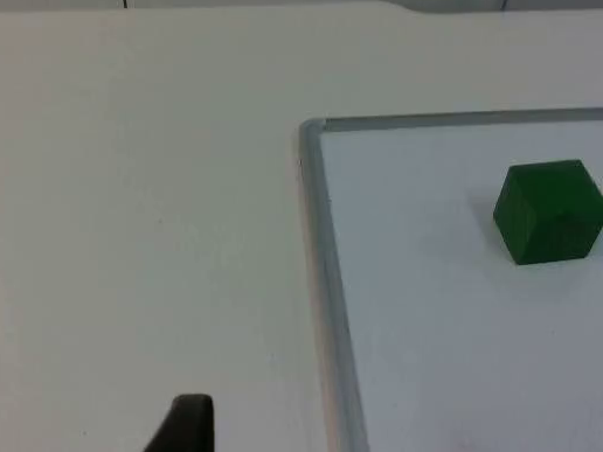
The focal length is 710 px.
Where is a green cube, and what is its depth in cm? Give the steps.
Location: (549, 206)
Opposite edges: (543, 162), (553, 261)
Size in the image = √((553 - 543)² + (261 - 162)²) = 100 px
Physical size ≈ 6.7 cm
Depth = focal length · physical size / size in the image = 710 · 6.7 / 100 = 47.6 cm
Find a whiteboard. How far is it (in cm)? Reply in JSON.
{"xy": [466, 352], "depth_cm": 45.3}
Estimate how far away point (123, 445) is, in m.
0.414
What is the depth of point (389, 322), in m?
0.469
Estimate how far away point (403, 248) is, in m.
0.512
